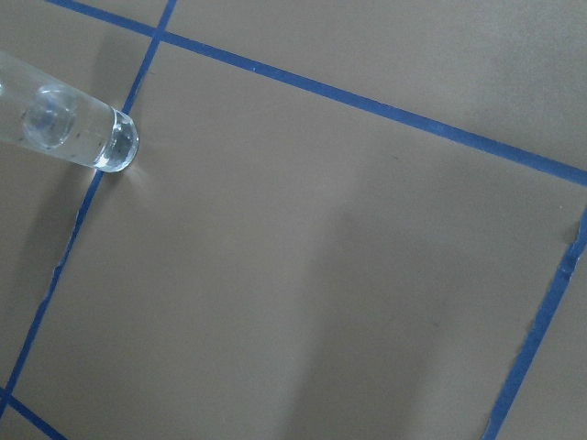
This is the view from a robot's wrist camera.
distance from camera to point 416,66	338 millimeters
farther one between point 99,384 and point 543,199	Point 99,384
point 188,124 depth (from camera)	394 millimeters
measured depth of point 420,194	329 millimeters
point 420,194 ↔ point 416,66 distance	104 millimeters
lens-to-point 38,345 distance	421 millimeters
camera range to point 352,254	340 millimeters
